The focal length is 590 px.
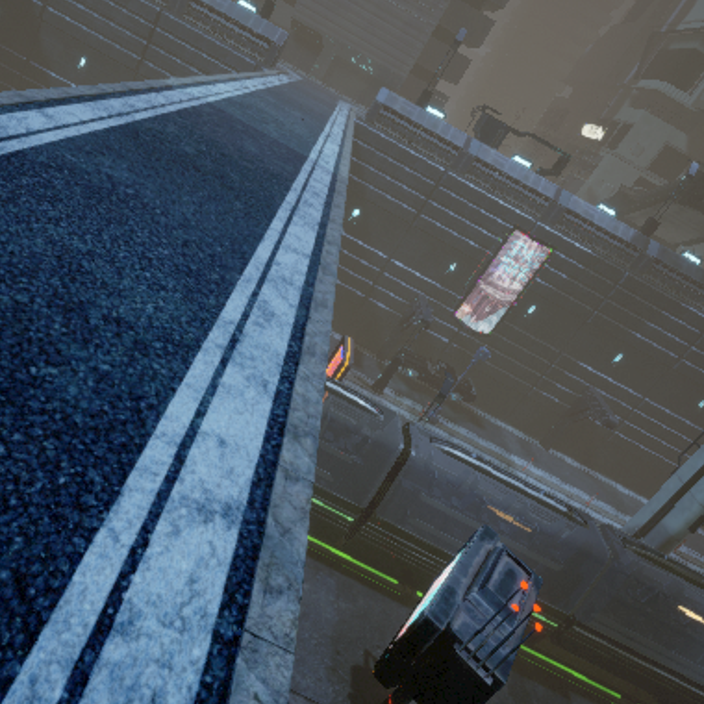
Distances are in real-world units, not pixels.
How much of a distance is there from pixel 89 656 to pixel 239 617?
0.78 metres

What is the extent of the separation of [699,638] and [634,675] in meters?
2.71

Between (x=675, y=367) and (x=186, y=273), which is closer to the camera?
(x=186, y=273)

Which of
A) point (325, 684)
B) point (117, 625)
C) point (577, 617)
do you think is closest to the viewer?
point (117, 625)

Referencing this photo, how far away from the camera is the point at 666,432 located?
40.5 m

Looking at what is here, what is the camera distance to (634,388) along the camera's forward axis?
39.3m

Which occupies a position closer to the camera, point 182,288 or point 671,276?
point 182,288

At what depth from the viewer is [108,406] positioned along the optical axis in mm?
3642

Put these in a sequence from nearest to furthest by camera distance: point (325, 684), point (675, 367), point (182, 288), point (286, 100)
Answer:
point (182, 288) < point (325, 684) < point (286, 100) < point (675, 367)

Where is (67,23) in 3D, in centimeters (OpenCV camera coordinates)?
(-1578, -1825, 2922)

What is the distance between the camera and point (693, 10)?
1953 inches

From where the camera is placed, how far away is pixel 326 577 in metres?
22.7

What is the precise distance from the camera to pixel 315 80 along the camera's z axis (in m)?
39.8

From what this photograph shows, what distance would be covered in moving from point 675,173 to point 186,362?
57.7m

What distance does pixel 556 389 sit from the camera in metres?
39.2

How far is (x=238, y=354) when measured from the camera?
497 centimetres

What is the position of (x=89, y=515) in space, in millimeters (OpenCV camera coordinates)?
(-1332, 806, 2986)

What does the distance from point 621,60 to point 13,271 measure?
221 feet

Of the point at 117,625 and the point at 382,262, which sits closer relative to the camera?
the point at 117,625

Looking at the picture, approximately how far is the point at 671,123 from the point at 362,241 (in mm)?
32244

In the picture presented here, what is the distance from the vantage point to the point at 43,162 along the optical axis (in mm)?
5910

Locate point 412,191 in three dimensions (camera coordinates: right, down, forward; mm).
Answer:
(3306, -9347, 33571)

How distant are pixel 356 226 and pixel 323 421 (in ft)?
52.8
